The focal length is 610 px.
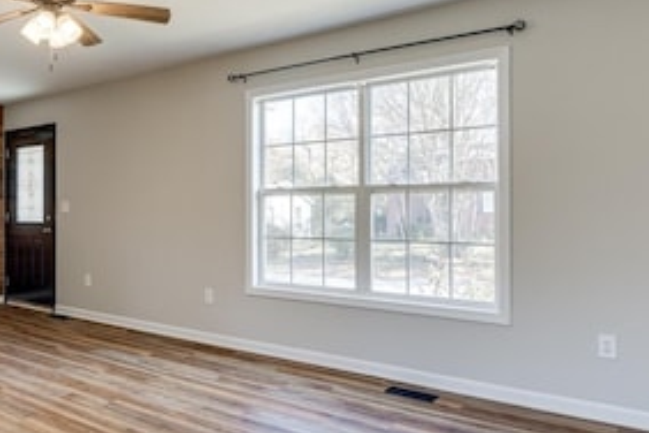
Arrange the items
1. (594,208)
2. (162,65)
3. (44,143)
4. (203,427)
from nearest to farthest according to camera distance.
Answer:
(203,427) → (594,208) → (162,65) → (44,143)

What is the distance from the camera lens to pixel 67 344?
4.73 meters

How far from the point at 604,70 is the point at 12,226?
589cm

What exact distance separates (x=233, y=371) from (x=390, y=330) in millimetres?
1092

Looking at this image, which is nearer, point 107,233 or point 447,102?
point 447,102

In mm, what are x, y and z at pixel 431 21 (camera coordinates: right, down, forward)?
(603, -1209, 4077)

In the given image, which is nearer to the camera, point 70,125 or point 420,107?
point 420,107

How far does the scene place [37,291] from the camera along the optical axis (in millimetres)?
6257

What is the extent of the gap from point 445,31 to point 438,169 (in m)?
0.85

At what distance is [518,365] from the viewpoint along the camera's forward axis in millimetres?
3862

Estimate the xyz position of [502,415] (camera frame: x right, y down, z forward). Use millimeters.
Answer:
(917, 1102, 3659)

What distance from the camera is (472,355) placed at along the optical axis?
397 cm

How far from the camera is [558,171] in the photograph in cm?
377

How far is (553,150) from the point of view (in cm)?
378

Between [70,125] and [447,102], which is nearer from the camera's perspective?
[447,102]

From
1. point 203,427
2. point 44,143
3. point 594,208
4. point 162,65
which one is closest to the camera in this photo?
point 203,427

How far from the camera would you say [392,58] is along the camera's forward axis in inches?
165

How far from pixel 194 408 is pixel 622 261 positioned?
241cm

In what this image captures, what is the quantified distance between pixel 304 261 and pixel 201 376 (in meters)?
1.16

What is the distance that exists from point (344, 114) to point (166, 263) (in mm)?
2057

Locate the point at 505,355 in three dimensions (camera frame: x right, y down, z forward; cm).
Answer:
(99, 82, 389)

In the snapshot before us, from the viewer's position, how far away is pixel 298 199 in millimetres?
4657

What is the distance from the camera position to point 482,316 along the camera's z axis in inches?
155
